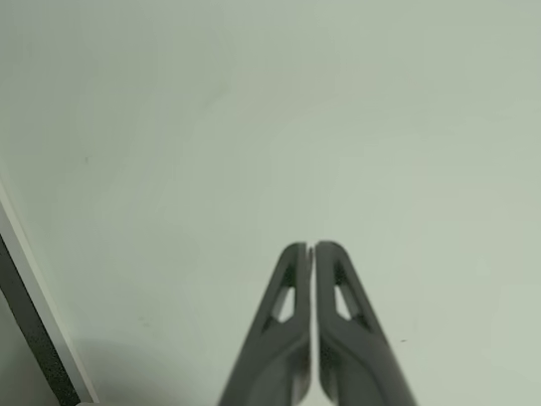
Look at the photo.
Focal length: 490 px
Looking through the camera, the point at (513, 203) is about 613 mm away.
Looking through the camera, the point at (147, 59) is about 564 mm away.
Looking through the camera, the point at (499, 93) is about 546 mm away.
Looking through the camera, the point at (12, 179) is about 661 mm away.
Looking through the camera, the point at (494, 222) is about 630 mm away.
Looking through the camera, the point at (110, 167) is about 639 mm away.
